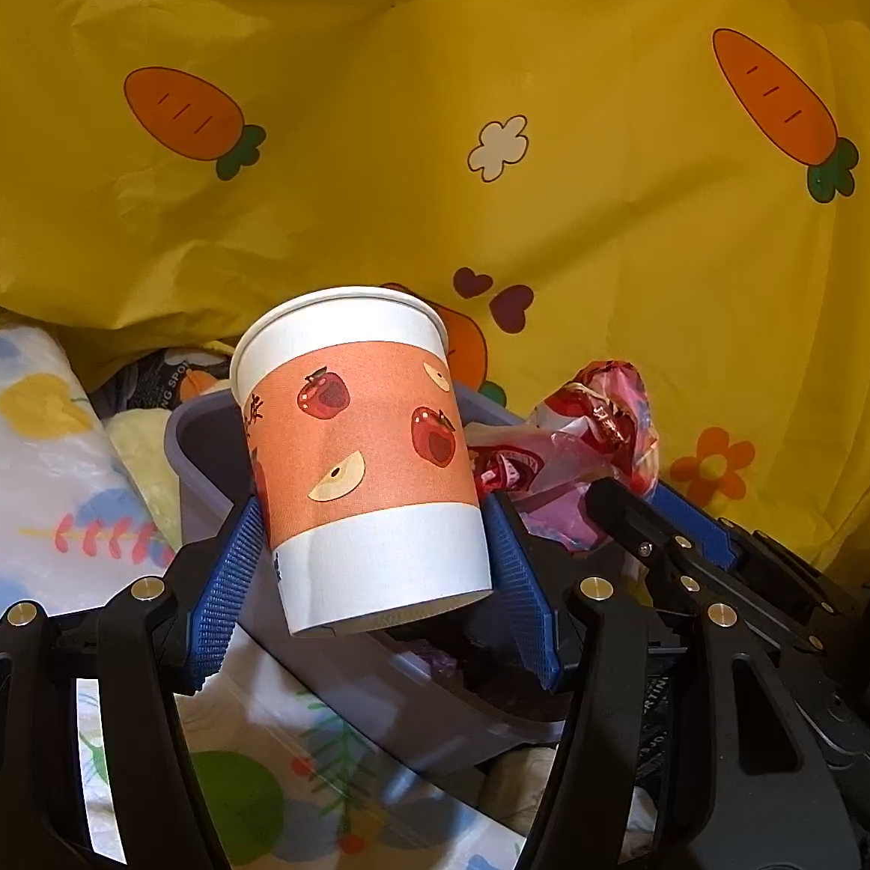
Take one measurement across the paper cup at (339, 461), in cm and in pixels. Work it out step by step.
Actual size ~ 5.2 cm
Opposite edges: (255, 478), (463, 438)
Size in the image = sqrt((463 - 255)**2 + (478 - 438)**2) = 212 px
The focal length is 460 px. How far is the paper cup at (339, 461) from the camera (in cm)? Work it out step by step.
Distance = focal length * actual size / size in the image = 460 * 5.2 / 212 = 11.3 cm
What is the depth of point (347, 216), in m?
0.48
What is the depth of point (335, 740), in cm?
16.4
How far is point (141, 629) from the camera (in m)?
0.06
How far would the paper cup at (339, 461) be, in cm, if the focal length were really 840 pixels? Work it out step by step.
Distance = focal length * actual size / size in the image = 840 * 5.2 / 212 = 20.6 cm
